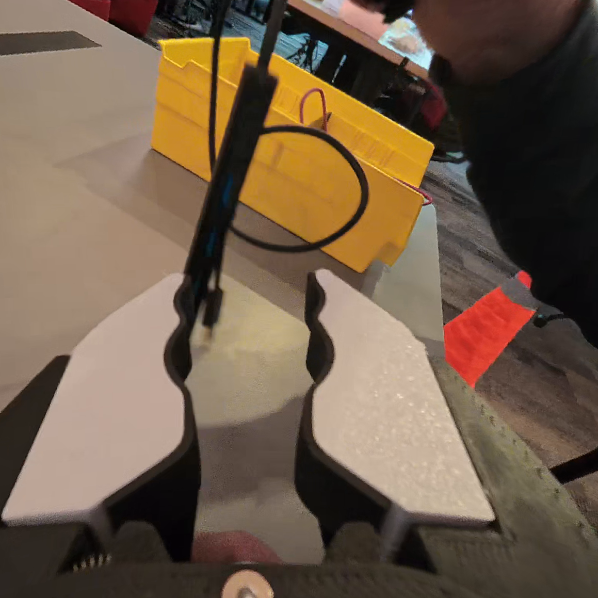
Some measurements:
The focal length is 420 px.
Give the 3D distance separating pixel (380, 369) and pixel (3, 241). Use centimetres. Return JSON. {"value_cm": 28.0}
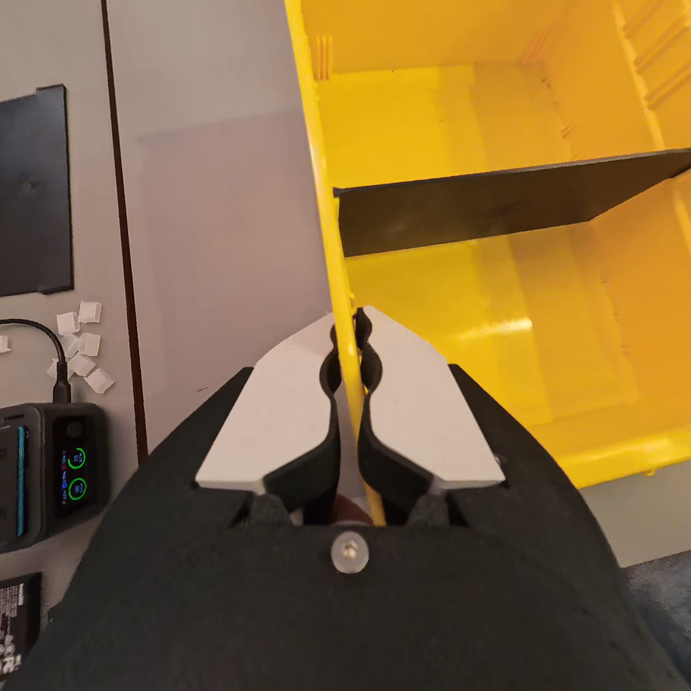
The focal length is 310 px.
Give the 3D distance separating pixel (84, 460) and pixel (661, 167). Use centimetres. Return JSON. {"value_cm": 36.5}
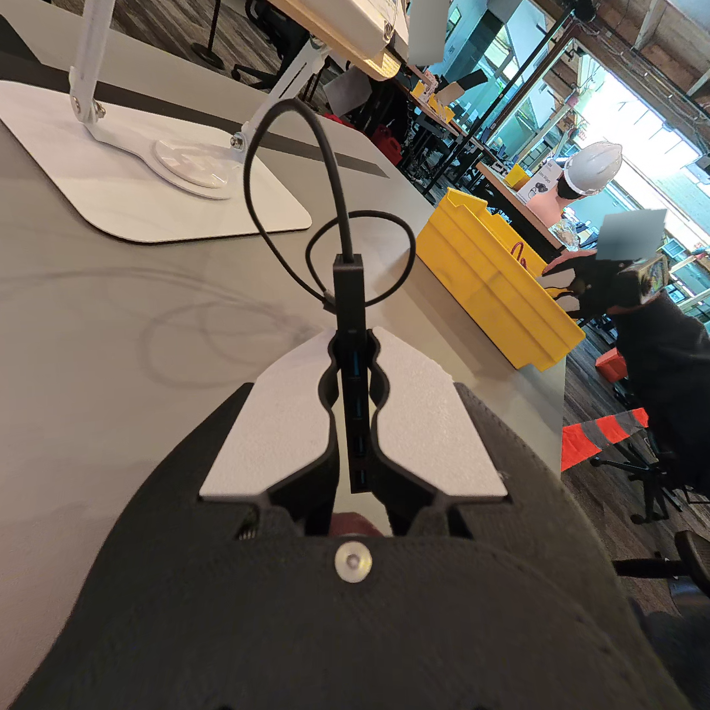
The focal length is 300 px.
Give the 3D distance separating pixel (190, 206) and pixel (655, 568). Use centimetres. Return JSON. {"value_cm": 96.0}
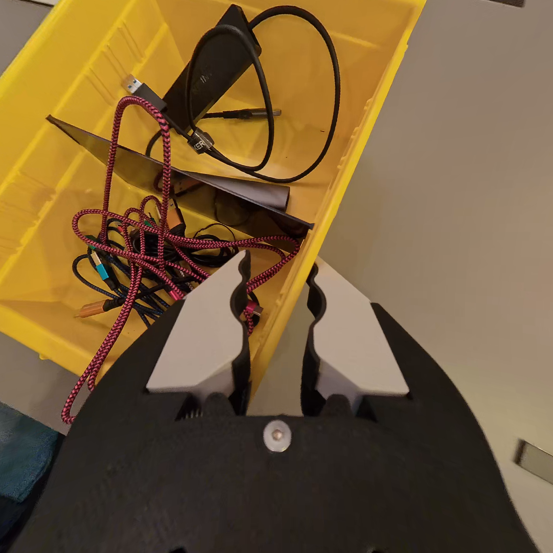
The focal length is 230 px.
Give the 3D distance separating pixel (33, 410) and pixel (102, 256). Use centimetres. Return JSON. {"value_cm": 14.9}
